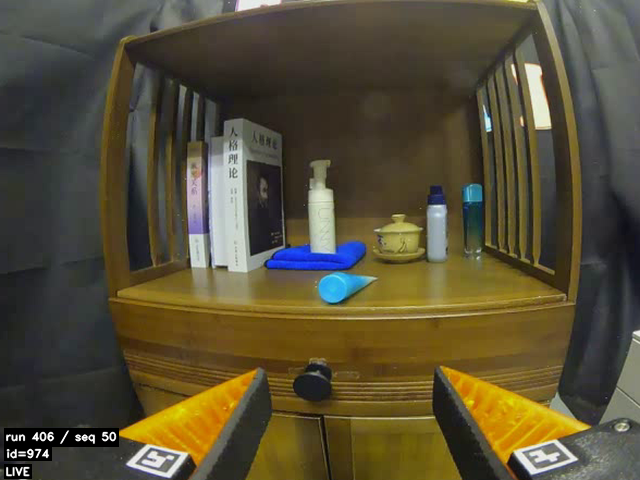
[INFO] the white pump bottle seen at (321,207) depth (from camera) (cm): 58.5
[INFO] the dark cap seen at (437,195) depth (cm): 54.8
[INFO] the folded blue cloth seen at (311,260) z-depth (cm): 54.4
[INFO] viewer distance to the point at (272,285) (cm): 44.7
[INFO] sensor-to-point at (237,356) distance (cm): 35.6
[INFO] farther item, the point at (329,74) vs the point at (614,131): point at (614,131)
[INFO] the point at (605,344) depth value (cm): 90.2
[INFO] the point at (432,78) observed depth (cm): 55.5
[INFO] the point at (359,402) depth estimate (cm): 33.8
